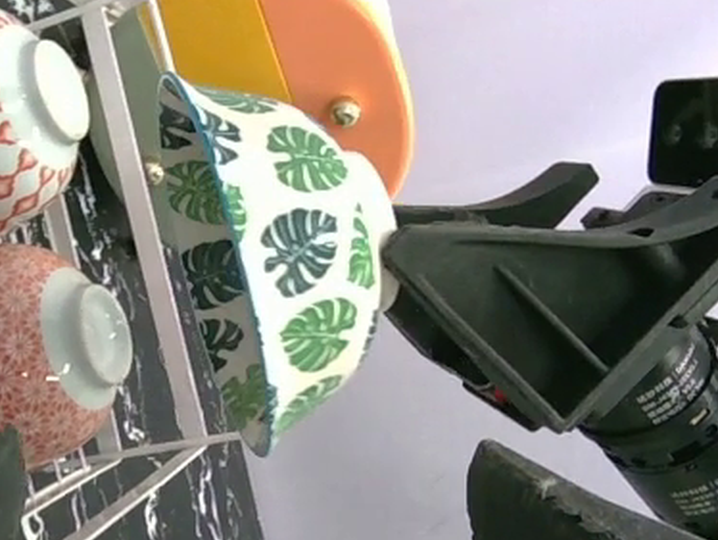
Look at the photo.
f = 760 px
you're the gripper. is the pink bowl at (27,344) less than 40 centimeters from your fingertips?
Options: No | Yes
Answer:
Yes
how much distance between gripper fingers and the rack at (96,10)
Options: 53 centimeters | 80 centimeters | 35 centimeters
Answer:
35 centimeters
